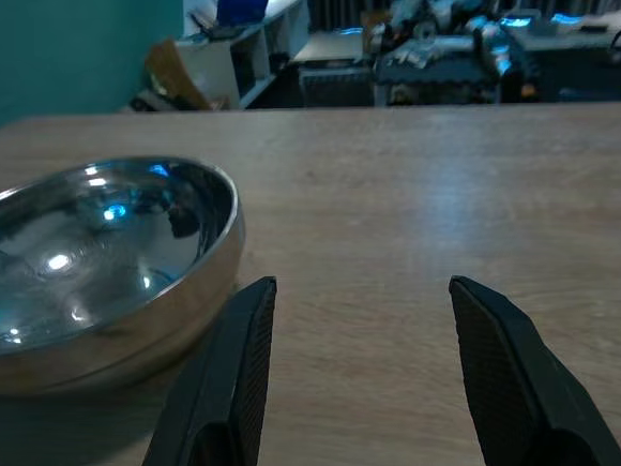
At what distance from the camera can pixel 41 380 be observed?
16.0cm

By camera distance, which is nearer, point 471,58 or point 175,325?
point 175,325

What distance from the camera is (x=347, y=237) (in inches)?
11.05

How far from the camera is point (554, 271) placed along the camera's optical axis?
235 millimetres

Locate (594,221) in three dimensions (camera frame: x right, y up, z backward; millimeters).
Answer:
(175, 7, -268)

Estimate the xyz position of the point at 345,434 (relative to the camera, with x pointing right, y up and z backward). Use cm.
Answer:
(1.4, -7.9, -17.1)

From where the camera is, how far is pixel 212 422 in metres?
0.07

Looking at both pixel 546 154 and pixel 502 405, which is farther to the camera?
pixel 546 154

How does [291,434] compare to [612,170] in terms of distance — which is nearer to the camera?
[291,434]

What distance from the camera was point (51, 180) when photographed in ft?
0.85

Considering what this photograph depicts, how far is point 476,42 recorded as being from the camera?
1543 millimetres

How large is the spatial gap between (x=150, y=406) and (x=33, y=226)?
5.44 inches

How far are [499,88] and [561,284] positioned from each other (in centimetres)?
133.8

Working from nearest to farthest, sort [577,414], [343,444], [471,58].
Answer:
[577,414] → [343,444] → [471,58]

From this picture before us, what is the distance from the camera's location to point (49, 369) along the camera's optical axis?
158 millimetres

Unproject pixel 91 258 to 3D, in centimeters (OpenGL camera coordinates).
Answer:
(-13.1, -1.5, -26.3)

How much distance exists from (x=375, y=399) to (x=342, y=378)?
18mm

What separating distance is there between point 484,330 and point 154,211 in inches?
8.97

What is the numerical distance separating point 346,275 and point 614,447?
0.19 metres

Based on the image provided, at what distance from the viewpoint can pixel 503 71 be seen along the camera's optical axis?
1347 millimetres

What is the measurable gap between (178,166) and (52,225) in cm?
8.2

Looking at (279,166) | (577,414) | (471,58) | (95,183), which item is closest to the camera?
(577,414)

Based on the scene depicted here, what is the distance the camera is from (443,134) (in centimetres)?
39.2
